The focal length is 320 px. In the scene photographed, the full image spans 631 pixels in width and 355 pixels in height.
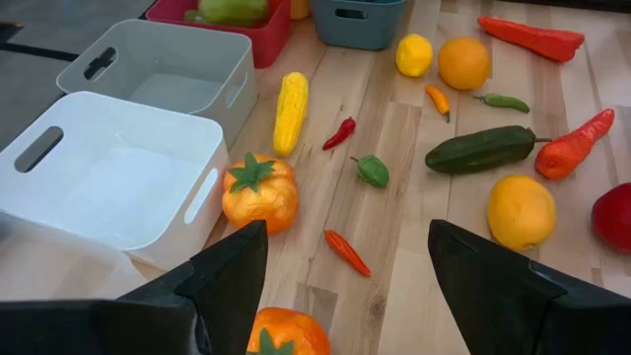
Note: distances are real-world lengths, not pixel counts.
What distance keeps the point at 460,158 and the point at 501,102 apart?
0.132 metres

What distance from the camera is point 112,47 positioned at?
40.7cm

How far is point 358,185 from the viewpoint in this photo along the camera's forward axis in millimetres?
357

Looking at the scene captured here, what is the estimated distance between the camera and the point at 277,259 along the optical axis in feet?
1.032

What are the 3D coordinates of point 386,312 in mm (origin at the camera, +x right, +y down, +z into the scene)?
(61, 117, 284)

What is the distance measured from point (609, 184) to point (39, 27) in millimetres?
3080

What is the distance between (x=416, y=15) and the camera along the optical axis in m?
0.536

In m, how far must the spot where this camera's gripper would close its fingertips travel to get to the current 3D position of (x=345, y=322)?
0.201

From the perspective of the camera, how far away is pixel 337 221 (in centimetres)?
33.4

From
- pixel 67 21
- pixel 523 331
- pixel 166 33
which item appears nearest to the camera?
pixel 523 331

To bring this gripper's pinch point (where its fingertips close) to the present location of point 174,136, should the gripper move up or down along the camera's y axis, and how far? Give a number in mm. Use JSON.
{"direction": "up", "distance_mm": 67}

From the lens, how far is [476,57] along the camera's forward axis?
15.63 inches

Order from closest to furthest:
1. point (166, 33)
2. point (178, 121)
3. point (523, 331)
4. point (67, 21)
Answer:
1. point (523, 331)
2. point (178, 121)
3. point (166, 33)
4. point (67, 21)

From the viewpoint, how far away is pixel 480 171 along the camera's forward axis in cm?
36.0

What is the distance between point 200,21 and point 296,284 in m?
0.427

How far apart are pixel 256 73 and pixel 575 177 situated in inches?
16.65

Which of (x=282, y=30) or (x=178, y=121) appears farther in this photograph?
(x=282, y=30)

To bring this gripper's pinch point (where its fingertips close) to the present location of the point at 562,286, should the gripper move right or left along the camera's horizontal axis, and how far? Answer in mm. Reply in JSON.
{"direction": "right", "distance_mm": 38}

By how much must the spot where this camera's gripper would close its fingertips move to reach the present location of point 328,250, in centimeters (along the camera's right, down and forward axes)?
(0.0, 5.0, 20.7)

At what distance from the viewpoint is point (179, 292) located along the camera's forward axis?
0.200 ft

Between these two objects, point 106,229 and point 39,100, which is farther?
point 39,100

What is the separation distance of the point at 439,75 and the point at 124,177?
430 mm

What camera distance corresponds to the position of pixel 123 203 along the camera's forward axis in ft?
1.160

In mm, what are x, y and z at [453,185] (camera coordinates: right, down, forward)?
(148, 6, 351)

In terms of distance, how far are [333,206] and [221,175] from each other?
0.395 ft

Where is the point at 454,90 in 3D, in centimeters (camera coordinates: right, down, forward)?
(18.4, -12.3, 43.3)

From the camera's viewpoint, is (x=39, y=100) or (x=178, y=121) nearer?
(x=178, y=121)
